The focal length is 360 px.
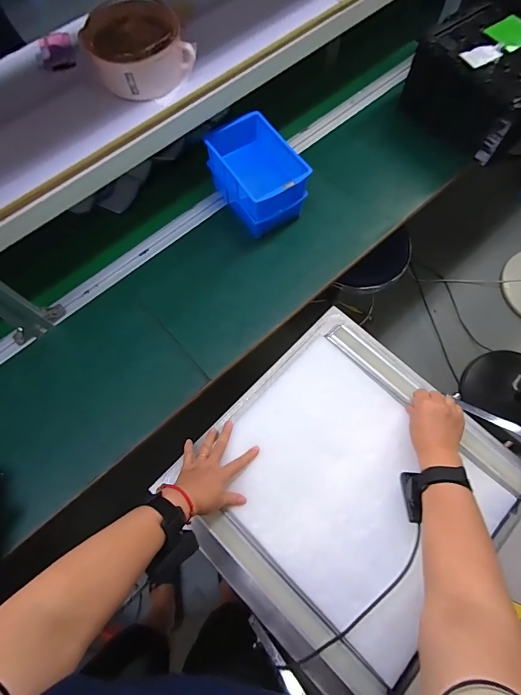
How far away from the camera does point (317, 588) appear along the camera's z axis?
541mm

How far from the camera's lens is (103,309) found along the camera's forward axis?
710mm

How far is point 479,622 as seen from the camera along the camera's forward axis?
345 millimetres

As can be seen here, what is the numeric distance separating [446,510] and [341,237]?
1.796 ft

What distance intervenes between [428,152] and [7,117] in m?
0.850

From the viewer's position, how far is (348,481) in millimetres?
602

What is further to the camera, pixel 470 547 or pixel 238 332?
pixel 238 332

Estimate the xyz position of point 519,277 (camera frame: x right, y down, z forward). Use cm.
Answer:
(109.9, -29.7, 151.9)

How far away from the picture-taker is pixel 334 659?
51.1 cm

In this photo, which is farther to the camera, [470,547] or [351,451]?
[351,451]

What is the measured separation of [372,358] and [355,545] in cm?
31.6

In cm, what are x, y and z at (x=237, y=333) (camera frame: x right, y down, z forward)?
(-4.4, -2.8, 70.1)

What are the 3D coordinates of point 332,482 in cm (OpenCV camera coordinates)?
(12.2, 22.7, 60.1)

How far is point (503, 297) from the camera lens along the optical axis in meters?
1.537

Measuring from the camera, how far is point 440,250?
1.460m

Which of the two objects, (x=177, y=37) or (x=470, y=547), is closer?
(x=470, y=547)

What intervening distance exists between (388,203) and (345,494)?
631 millimetres

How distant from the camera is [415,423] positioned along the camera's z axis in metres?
0.559

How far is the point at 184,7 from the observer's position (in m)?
0.636

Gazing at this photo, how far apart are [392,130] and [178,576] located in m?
1.412

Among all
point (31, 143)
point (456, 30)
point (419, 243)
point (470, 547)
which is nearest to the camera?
point (470, 547)

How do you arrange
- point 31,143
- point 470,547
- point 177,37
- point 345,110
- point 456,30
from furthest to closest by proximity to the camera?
point 345,110 → point 456,30 → point 31,143 → point 177,37 → point 470,547

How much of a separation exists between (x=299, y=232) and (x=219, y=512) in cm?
56.5
